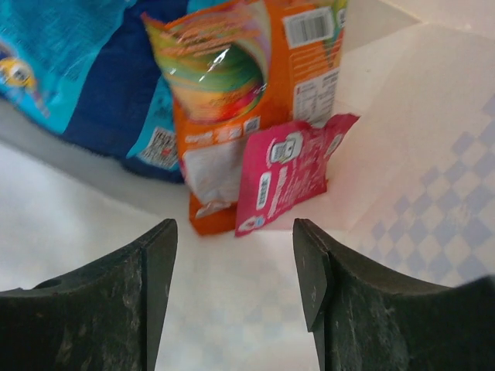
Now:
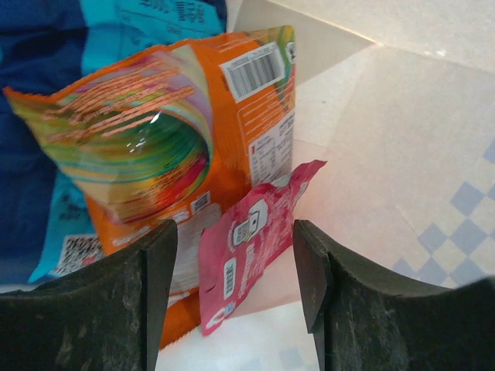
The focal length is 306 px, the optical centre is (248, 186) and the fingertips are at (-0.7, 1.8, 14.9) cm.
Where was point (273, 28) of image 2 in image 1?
out of view
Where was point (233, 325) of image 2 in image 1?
[260, 236]
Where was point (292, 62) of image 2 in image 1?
[341, 26]
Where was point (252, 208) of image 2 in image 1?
[289, 135]
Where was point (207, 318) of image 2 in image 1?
[240, 221]
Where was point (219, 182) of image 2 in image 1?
[268, 111]
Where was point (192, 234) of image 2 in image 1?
[241, 152]
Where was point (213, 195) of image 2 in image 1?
[262, 122]
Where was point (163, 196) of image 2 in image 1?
[226, 110]
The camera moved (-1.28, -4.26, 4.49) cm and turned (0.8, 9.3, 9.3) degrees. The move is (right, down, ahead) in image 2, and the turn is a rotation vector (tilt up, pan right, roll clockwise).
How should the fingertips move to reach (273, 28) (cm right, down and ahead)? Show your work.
In image 1: out of view, so can't triangulate
Depth by eye ≈ 15.1 cm
Right of the camera = (x - centre x) · depth / focal length = (273 - 248) · 15.1 / 306 = 1.2 cm
Down from the camera = (y - centre y) · depth / focal length = (28 - 186) · 15.1 / 306 = -7.8 cm
Offset = (right, down, depth) - fingertips = (1.2, -7.8, 15.1) - (-0.7, 1.8, 14.9) = (1.9, -9.6, 0.2) cm
Between the fingers? no
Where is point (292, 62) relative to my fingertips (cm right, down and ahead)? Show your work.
In image 1: (341, 26)
Lens distortion: small
With the camera's turn undone = (341, 26) rotated by (-0.8, -9.3, -9.3) degrees = (263, 27)
Shift in y = 27 - 62 = -35 px
Pixels from centre = 27 - 186 = -159 px
Depth = (focal length · move down - pixels from centre · move ahead) / shift = (306 · (-4.26) - (-159) · 4.49) / (-35) = (-1303.56 - (-713.91)) / (-35) = -589.65 / (-35) = 16.8 cm
Right of the camera = (x - centre x) · depth / focal length = (292 - 248) · 16.8 / 306 = 2.4 cm
Down from the camera = (y - centre y) · depth / focal length = (62 - 186) · 16.8 / 306 = -6.8 cm
Offset = (right, down, depth) - fingertips = (2.4, -6.8, 16.8) - (-0.7, 1.8, 14.9) = (3.1, -8.6, 1.9) cm
Between the fingers? no
